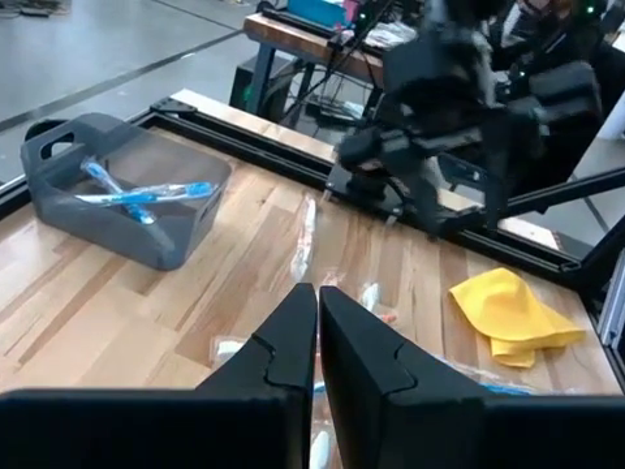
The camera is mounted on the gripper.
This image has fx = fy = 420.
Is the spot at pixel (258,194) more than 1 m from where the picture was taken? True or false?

False.

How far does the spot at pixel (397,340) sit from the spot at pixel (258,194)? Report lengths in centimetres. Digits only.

55.5

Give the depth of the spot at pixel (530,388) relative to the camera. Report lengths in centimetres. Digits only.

47.9

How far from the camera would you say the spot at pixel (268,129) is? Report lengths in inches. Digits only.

31.4

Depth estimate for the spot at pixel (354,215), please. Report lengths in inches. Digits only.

25.7

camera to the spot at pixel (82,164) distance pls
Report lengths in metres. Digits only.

0.501

